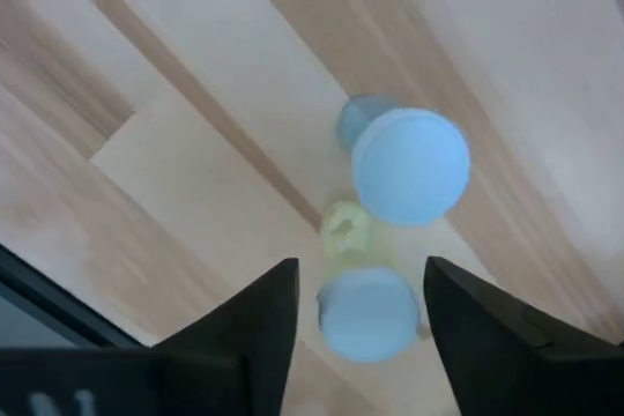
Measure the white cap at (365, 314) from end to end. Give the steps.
Actual span ≈ 2.6 cm
Edge pixels: (319, 316), (418, 312)
Apparent span = √((418 - 319)² + (316 - 312)²) = 99 px
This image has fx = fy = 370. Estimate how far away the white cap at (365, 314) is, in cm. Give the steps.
Depth = focal length × actual span / apparent span = 370 × 2.6 / 99 = 9.7 cm
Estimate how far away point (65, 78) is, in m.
0.13
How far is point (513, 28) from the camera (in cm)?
13.1
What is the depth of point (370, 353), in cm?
10.0
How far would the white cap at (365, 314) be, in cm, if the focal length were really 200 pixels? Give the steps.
Depth = focal length × actual span / apparent span = 200 × 2.6 / 99 = 5.3 cm
